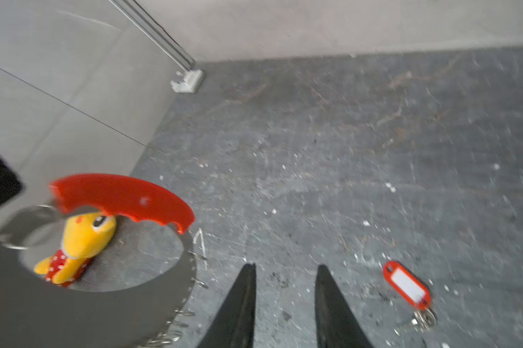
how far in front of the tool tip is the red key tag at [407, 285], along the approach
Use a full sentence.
In the pointing direction, the distance still to close between the jaws and the red key tag at [407, 285] is 9.3 centimetres.
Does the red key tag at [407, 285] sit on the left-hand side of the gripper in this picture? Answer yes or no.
no
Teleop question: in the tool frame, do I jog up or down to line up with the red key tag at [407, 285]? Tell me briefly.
Move down.
